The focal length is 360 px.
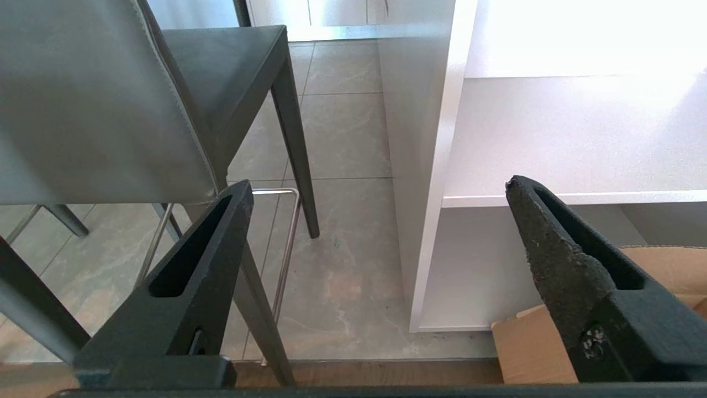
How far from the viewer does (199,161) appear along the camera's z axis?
1.054 ft

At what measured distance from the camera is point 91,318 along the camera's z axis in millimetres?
831

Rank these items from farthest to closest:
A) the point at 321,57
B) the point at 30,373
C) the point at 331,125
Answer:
the point at 321,57, the point at 331,125, the point at 30,373

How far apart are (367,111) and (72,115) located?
4.056ft

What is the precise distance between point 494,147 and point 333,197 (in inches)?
25.96

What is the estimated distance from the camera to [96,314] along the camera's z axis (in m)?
0.838

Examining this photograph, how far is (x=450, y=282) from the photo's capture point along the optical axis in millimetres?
723

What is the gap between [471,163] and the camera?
0.468m

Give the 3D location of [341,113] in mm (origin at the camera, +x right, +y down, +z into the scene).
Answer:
(-61, -354, 1443)

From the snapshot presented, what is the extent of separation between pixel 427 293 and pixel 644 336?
0.670 m

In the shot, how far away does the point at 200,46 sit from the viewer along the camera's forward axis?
0.526m

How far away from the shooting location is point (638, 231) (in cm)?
80.7

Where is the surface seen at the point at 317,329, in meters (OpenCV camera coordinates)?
(-0.085, 0.287, 0.790)

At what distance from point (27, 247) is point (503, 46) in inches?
51.92

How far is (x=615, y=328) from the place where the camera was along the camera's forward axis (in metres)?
0.070

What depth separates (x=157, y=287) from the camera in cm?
8.2

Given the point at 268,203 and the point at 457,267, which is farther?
the point at 268,203

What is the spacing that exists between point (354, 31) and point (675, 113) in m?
1.742

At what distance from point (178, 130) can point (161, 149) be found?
24mm

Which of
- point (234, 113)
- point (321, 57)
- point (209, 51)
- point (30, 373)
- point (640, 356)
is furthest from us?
point (321, 57)

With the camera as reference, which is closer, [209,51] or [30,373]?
[209,51]

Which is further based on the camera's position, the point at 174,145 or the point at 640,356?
the point at 174,145

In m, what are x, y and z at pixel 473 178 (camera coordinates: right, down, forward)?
(0.148, -0.028, 0.448)
